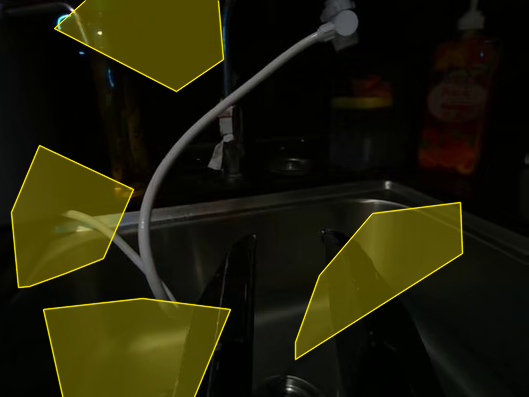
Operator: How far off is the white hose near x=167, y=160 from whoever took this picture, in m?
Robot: 0.353
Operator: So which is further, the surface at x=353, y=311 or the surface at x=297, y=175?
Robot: surface at x=297, y=175
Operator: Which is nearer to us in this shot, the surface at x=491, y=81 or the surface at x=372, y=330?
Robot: surface at x=372, y=330
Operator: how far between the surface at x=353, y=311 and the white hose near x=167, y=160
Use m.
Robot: 0.310
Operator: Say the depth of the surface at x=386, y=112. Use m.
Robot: 0.552
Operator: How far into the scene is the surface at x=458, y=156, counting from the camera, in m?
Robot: 0.519
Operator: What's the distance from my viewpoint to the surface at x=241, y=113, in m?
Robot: 0.499
